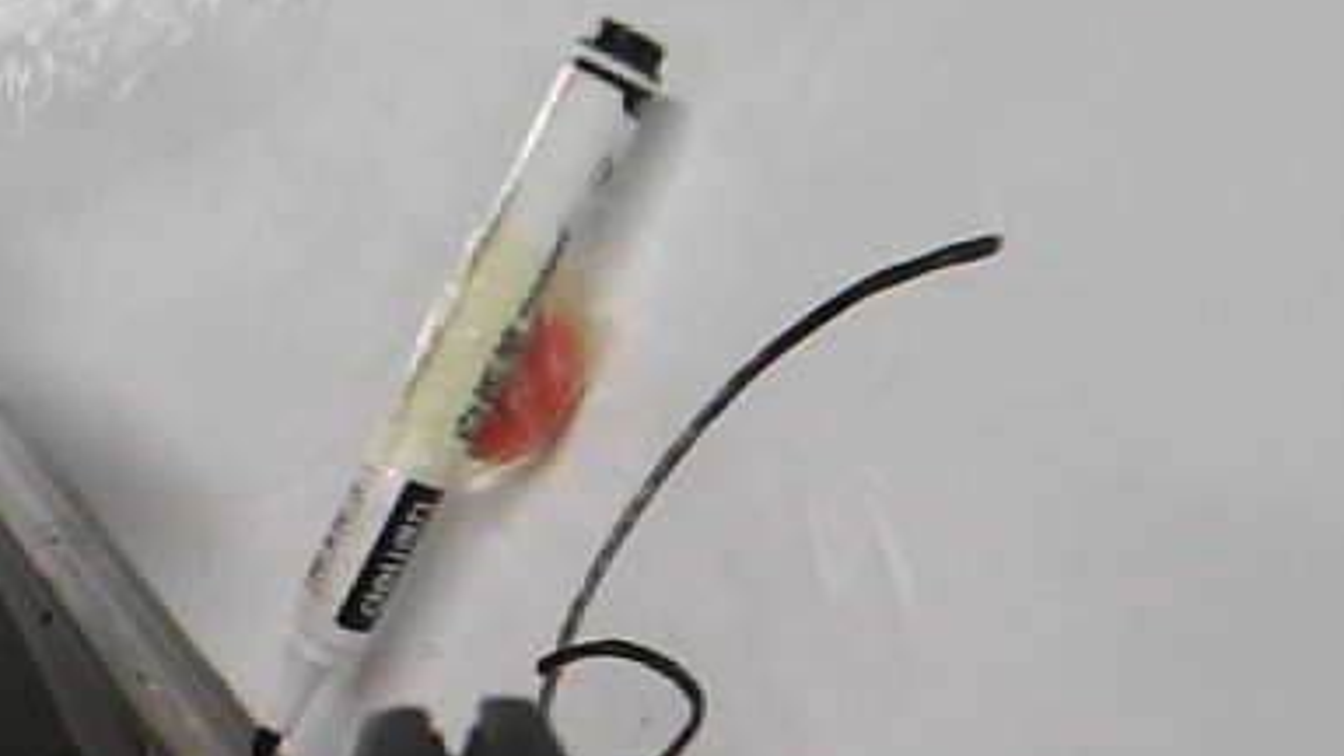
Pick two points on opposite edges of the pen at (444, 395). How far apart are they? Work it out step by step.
Actual span: about 1.5 cm
Edges: (407, 377), (488, 416)
Span in the image = sqrt((488 - 407)^2 + (416 - 377)^2) = 90 px
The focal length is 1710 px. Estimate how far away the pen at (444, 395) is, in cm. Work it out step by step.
Distance from the camera = focal length * actual span / span in the image = 1710 * 1.5 / 90 = 28.5 cm
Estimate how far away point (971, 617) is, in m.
0.233
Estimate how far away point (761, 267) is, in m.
0.269
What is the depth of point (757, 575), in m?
0.258
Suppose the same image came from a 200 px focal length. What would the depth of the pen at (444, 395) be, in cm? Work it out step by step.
Distance from the camera = focal length * actual span / span in the image = 200 * 1.5 / 90 = 3.3 cm
